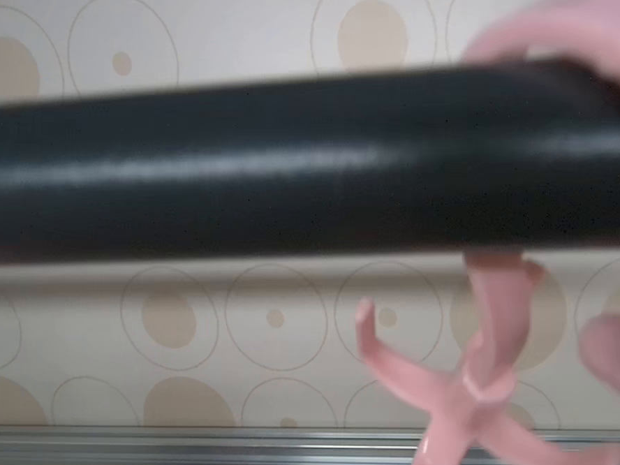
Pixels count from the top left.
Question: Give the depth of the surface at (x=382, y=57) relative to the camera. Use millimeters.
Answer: 398 millimeters.

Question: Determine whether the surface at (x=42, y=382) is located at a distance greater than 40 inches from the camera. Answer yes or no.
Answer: No.

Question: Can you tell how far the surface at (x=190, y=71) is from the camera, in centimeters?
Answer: 45.0 centimeters.

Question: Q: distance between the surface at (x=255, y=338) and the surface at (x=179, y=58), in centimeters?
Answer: 24.5 centimeters.

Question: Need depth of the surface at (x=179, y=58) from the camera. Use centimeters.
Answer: 45.1 centimeters.

